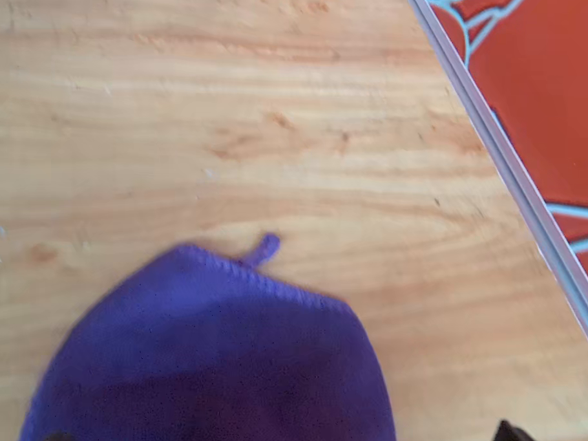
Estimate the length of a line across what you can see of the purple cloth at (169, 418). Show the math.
Actual span ≈ 13.7 cm
Edge pixels: (26, 418), (393, 418)
Span in pixels = 393 - 26 = 367 px
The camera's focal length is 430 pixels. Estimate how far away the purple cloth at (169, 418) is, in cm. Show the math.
Depth = focal length · actual span / span in pixels = 430 · 13.7 / 367 = 16.1 cm
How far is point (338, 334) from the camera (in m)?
0.193
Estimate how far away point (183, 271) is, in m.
0.187
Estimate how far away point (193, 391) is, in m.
0.168
